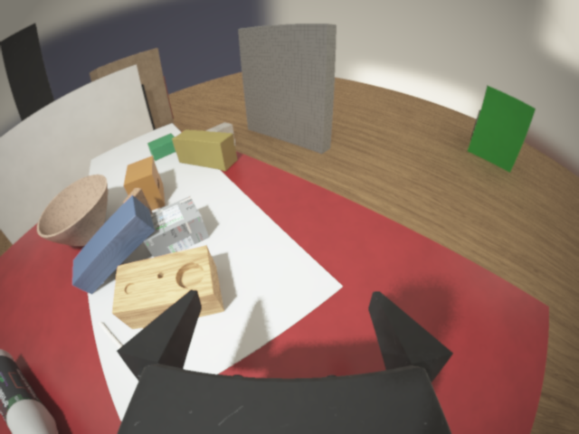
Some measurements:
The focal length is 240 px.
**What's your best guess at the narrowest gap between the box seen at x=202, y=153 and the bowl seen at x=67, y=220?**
14cm.

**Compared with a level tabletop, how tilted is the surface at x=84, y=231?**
59 degrees.

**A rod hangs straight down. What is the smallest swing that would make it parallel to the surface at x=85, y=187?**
27 degrees.

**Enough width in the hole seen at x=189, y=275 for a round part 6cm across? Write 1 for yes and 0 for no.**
0

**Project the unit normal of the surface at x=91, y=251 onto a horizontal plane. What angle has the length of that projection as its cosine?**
69 degrees.

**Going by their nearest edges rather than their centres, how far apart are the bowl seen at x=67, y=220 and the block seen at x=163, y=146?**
14cm.

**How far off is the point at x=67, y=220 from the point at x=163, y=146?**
24cm.

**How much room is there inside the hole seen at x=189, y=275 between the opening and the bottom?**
1cm.

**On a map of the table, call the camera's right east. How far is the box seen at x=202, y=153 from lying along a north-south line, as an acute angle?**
67 degrees.

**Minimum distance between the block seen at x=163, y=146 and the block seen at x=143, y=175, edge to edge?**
11cm.

